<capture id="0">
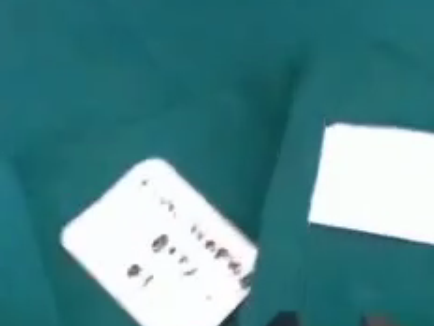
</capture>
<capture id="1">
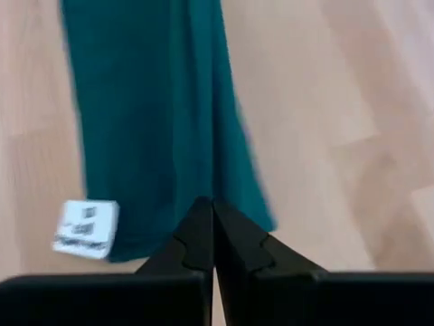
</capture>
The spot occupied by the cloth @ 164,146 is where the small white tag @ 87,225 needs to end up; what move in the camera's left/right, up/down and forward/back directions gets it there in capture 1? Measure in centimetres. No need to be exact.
5 right, then 6 up, then 2 forward

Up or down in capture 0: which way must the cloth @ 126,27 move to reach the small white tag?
down

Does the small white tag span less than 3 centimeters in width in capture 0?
no

